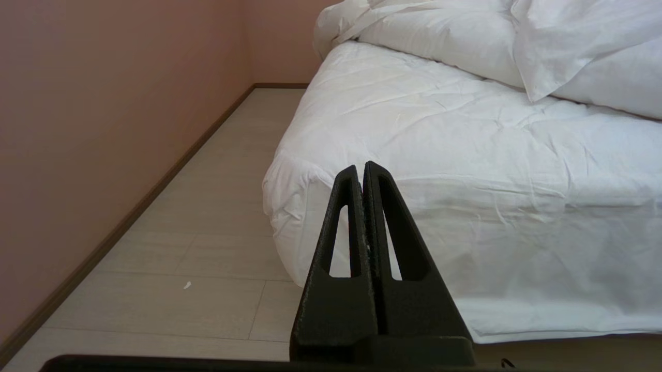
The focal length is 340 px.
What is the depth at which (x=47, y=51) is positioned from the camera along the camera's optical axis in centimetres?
89.3

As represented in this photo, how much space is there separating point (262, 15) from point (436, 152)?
7.608 ft

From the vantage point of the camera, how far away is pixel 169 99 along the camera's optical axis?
1482 mm

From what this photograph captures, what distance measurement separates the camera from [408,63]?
35.17 inches

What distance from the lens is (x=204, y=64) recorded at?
5.877ft

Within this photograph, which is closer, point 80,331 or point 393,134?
point 393,134

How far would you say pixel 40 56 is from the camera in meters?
0.874

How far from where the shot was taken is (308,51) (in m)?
2.536

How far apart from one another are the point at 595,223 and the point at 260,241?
94.3 cm

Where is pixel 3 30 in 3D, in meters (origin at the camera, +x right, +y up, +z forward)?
(-0.777, 0.382, 0.787)

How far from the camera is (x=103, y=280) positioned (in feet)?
3.334

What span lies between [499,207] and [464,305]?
17.9cm

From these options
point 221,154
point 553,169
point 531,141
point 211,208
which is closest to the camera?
point 553,169

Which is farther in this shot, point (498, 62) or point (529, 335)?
point (498, 62)

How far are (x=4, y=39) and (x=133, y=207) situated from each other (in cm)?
64.2

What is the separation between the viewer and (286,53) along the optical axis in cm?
253.7

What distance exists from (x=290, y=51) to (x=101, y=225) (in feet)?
6.214

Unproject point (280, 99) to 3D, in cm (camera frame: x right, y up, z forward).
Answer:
(-38.3, 67.2, 245.1)

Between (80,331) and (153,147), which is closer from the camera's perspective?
(80,331)

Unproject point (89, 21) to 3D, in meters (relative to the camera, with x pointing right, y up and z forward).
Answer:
(-0.754, 0.530, 1.027)

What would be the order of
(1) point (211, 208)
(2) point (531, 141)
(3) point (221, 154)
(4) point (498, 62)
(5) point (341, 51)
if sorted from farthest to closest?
(3) point (221, 154)
(1) point (211, 208)
(5) point (341, 51)
(4) point (498, 62)
(2) point (531, 141)

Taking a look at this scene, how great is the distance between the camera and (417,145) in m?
0.493

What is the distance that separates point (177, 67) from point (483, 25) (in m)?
1.313
